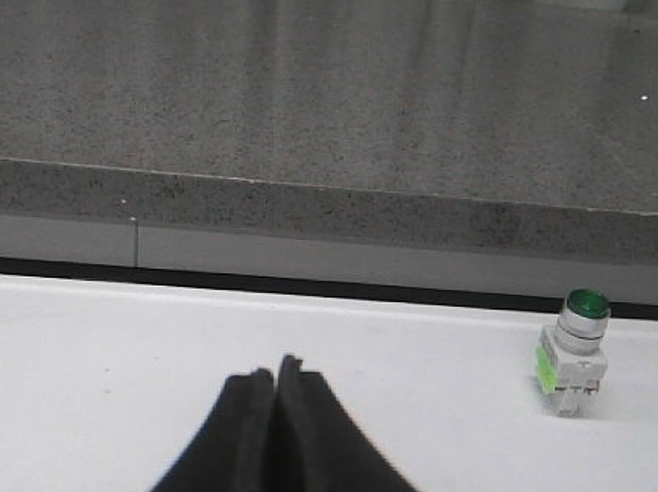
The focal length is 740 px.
**How far is the green-capped white push-button switch at pixel (575, 351) from me, looking through this camera, in centimetres?**
From the lens, the green-capped white push-button switch at pixel (575, 351) is about 46.9 centimeters away.

**Does the camera see pixel (520, 108) from a shorter distance than pixel (35, 169)? Yes or no?**
No.

**Which is further off, pixel (25, 463) or pixel (458, 254)?**
Of pixel (25, 463) and pixel (458, 254), the more distant from the viewpoint is pixel (458, 254).

**Looking at this photo, is pixel (160, 88) farther from the camera than pixel (403, 189)? Yes or no?**
Yes.

